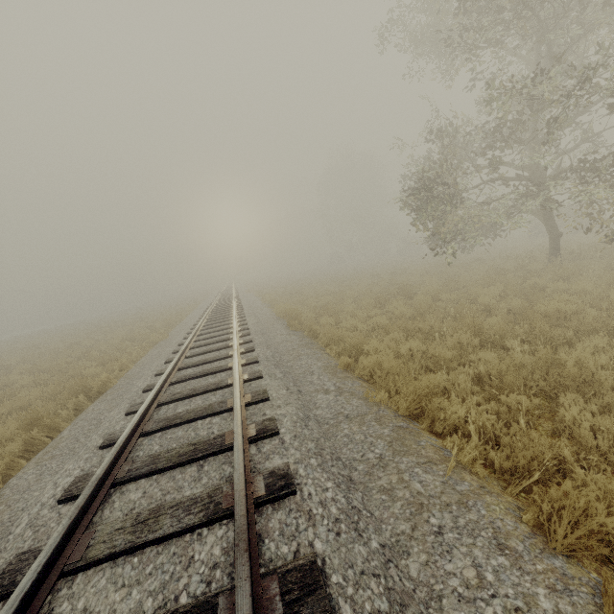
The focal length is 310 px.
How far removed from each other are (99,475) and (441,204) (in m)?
12.7

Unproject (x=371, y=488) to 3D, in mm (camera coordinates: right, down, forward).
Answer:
(616, 1729, 2920)

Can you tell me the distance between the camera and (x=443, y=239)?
478 inches

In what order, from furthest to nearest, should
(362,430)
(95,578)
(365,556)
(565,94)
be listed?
1. (565,94)
2. (362,430)
3. (95,578)
4. (365,556)

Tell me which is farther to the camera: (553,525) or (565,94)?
(565,94)

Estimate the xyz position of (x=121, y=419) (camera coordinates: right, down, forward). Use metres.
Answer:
(-3.23, 1.96, 5.34)

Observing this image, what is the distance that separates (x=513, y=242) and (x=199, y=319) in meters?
27.4

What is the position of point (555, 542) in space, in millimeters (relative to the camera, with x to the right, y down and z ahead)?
(1802, 1705, 2223)

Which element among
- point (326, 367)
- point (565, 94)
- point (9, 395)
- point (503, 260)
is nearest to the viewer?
point (326, 367)

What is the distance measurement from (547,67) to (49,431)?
20.7 meters

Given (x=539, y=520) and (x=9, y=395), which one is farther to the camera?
(x=9, y=395)

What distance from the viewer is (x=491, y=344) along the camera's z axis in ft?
22.5

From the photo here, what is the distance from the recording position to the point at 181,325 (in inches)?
667

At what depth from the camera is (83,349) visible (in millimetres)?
15031

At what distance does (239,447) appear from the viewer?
3352 millimetres

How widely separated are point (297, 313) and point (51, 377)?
31.0 feet

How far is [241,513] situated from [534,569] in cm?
207

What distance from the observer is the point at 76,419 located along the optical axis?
6.49 m

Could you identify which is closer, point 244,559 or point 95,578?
point 244,559

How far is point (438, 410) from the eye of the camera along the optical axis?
4.32 meters

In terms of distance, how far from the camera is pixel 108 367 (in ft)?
35.7

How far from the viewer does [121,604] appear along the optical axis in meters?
2.14

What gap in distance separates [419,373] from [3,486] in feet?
22.8
